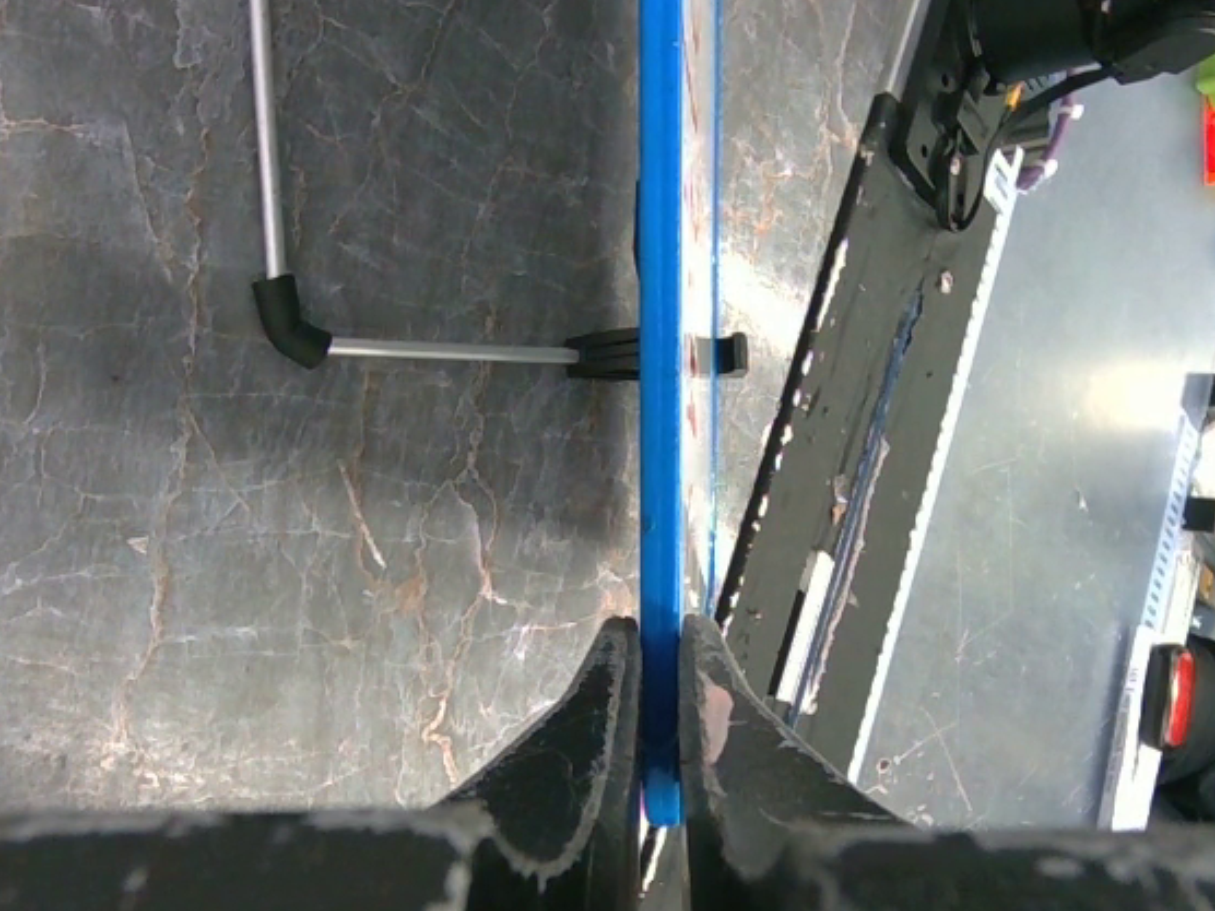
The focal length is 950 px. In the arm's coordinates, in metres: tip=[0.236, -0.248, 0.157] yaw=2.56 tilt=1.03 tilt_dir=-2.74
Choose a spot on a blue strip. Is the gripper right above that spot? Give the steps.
Blue strip: at (667, 566)
Going straight down, the gripper lands at: (296, 555)
Error right in the picture ≈ -0.010 m (measured parallel to the ground, though from here the point appears right of the landing spot)
Error up in the picture ≈ 0.013 m
Picture right, in the arm's axes = (cos(yaw), sin(yaw)) = (cos(2.56), sin(2.56)) = (-0.836, 0.549)
Picture up, in the arm's axes = (-sin(yaw), cos(yaw)) = (-0.549, -0.836)
Move = error right · picture right + error up · picture up = -0.010 · (-0.836, 0.549) + 0.013 · (-0.549, -0.836) = (0.001, -0.016) m
Target = tip + move = (0.236, -0.248) + (0.001, -0.016) = (0.237, -0.264) m
Length of the move = √(0.001² + (-0.016)²) = 0.016 m
Lined up (within 0.02 m)? 0.016 < 0.02, so yes
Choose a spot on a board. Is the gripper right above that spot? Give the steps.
Board: at (674, 140)
Going straight down, the gripper lands at: (296, 555)
Error right in the picture ≈ -0.010 m (measured parallel to the ground, though from here the point appears right of the landing spot)
Error up in the picture ≈ 0.070 m
Picture right, in the arm's axes = (cos(yaw), sin(yaw)) = (cos(2.56), sin(2.56)) = (-0.836, 0.549)
Picture up, in the arm's axes = (-sin(yaw), cos(yaw)) = (-0.549, -0.836)
Move = error right · picture right + error up · picture up = -0.010 · (-0.836, 0.549) + 0.070 · (-0.549, -0.836) = (-0.030, -0.064) m
Target = tip + move = (0.236, -0.248) + (-0.030, -0.064) = (0.206, -0.312) m
Length of the move = √((-0.030)² + (-0.064)²) = 0.071 m
Lined up (within 0.02 m)? 0.071 ≥ 0.02, so no
